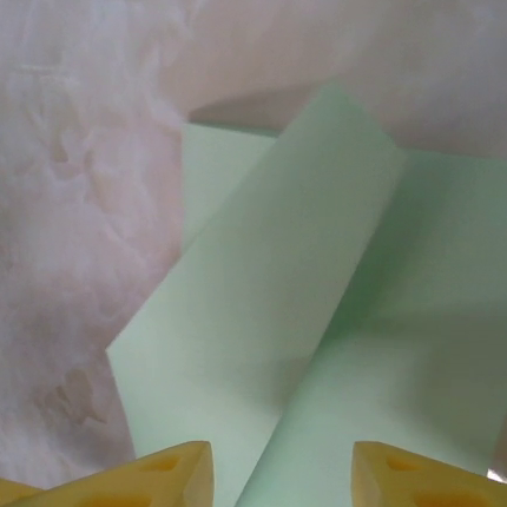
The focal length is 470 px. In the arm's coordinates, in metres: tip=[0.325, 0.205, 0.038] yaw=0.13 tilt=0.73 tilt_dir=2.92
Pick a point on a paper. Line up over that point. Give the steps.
Paper: at (374, 308)
Where the gripper would land: (351, 415)
Gap right in the picture ~ 0.006 m
Gap up in the picture ~ 0.028 m
Picture right, in the arm's axes = (cos(yaw), sin(yaw)) = (cos(0.13), sin(0.13)) = (0.992, 0.130)
Picture up, in the arm's axes = (-sin(yaw), cos(yaw)) = (-0.130, 0.992)
Move = gap right * picture right + gap up * picture up = 0.006 * (0.992, 0.130) + 0.028 * (-0.130, 0.992) = (0.002, 0.029) m
New position = tip + move = (0.325, 0.205) + (0.002, 0.029) = (0.327, 0.234) m
Length of the move = sqrt(0.002**2 + 0.029**2) = 0.029 m
Already lined up (within 0.02 m)? 0.029 >= 0.02, so no
